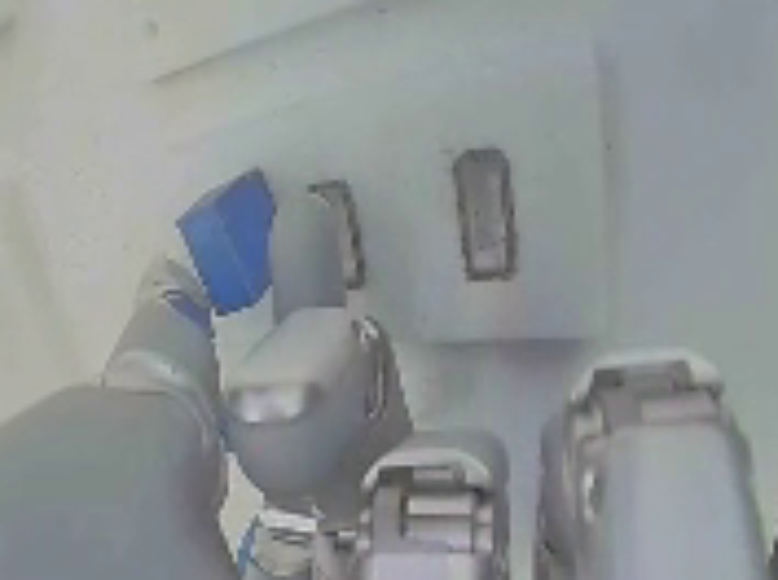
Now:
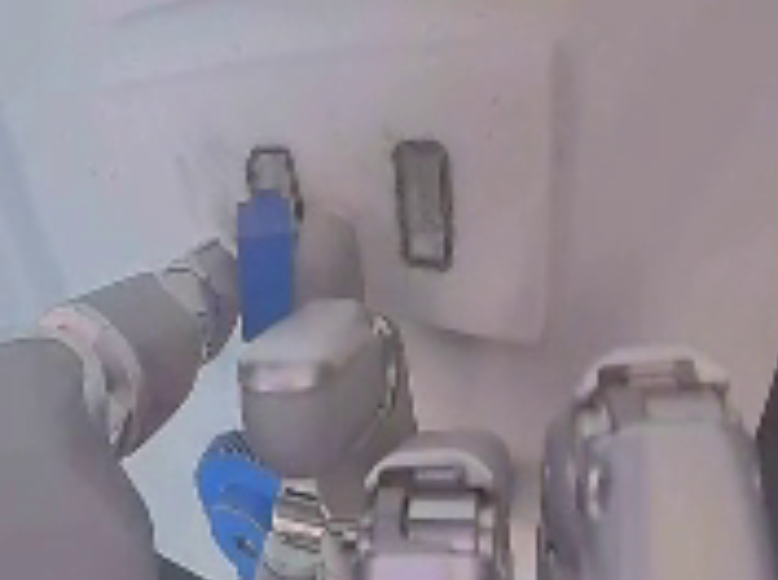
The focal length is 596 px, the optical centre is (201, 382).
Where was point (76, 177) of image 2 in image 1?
[110, 254]
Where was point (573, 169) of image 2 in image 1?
[619, 159]
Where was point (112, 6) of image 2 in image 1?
[159, 64]
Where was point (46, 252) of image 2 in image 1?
[72, 341]
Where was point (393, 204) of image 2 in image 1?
[455, 219]
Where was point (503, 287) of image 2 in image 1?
[564, 288]
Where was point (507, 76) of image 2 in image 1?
[556, 79]
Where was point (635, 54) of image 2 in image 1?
[664, 42]
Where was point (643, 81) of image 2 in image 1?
[674, 65]
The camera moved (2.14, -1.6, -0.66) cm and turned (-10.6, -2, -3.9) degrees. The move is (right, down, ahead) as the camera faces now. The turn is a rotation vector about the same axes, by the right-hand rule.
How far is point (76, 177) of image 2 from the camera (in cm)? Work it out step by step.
Same point in image 1: (110, 254)
Lens distortion: too large to triangulate
Depth ≈ 18.8 cm
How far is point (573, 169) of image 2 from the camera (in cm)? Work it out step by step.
Same point in image 1: (619, 159)
Lens distortion: too large to triangulate
Depth ≈ 9.7 cm
